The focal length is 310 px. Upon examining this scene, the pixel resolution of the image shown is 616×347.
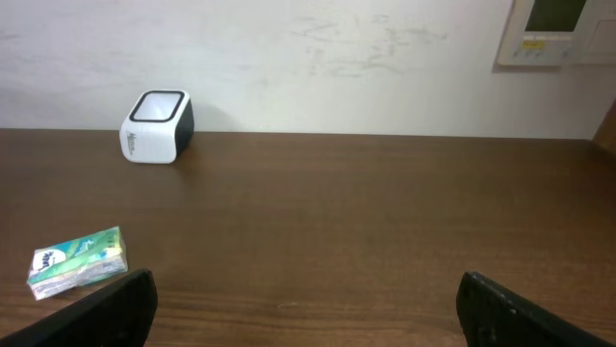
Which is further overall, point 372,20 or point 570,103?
point 570,103

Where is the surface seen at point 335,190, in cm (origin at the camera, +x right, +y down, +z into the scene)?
(4.3, 2.6, 45.0)

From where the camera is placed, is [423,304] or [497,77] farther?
[497,77]

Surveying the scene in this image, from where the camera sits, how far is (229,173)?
48.7 centimetres

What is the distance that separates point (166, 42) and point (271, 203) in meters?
0.37

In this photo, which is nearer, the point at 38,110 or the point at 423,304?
the point at 423,304

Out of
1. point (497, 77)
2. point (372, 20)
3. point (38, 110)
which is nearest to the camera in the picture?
point (372, 20)

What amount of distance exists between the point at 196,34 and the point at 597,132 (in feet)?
2.60

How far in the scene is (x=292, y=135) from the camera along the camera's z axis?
2.030 ft

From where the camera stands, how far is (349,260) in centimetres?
33.3

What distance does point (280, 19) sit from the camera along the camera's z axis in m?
0.53

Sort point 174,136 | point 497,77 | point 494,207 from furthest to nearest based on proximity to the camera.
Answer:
point 497,77
point 174,136
point 494,207

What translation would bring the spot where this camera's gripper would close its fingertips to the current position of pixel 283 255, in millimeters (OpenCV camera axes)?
(-23, 55, 242)

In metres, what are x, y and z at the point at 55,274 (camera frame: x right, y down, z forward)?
(-0.227, 0.092, 0.281)

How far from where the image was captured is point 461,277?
1.030ft

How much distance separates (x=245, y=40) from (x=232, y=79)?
2.93 inches

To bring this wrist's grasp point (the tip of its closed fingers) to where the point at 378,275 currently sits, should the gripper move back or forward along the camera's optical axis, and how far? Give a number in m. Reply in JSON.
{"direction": "forward", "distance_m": 0.220}

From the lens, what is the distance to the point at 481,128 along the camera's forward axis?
623 mm

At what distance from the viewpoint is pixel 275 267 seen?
1.057 ft

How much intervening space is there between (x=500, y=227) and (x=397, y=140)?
0.27m

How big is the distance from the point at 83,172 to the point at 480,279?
567 millimetres

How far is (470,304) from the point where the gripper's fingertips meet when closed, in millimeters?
48

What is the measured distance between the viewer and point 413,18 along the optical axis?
1.720 ft

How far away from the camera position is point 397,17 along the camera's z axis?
525 millimetres

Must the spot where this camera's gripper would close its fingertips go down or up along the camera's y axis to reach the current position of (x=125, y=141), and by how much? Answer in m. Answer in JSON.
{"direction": "up", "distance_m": 0.084}

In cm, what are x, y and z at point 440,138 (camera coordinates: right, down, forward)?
(26.9, -6.8, 62.0)

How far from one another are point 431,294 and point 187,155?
1.409 ft
